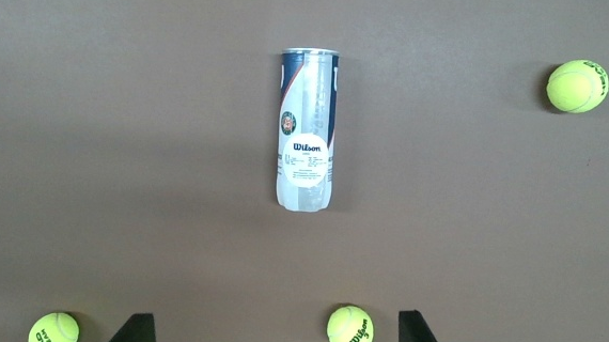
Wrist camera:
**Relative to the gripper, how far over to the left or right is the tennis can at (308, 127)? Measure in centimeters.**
1.9 cm to the right

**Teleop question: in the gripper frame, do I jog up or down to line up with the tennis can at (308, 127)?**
up

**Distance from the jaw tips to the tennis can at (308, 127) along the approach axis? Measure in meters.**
0.367 m

